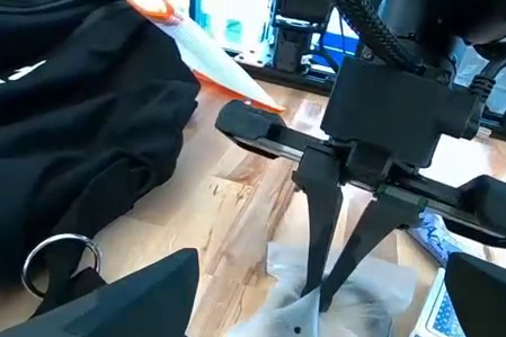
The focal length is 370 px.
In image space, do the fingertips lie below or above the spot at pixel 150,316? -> Above.
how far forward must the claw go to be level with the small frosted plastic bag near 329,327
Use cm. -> 9 centimetres.
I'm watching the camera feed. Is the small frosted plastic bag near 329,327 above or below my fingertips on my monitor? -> Below.
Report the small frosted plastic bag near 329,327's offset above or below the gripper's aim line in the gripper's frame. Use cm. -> Down 9 centimetres.
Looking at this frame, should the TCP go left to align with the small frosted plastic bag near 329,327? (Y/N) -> N
